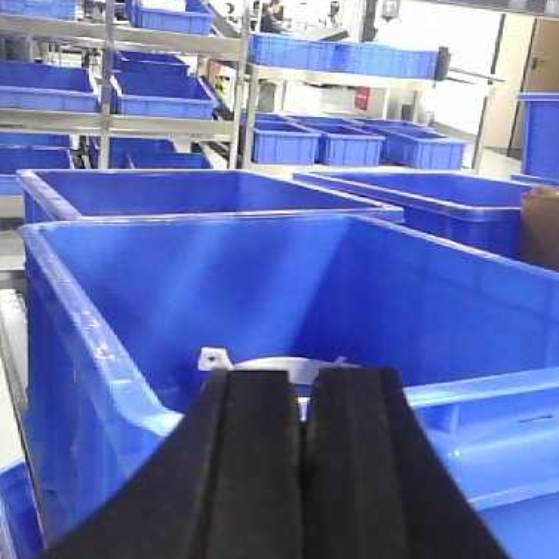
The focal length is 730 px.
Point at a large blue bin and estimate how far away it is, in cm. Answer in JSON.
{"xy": [160, 196], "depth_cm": 107.8}
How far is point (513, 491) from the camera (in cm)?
30.1
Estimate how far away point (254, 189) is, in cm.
106.3
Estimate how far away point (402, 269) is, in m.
0.654
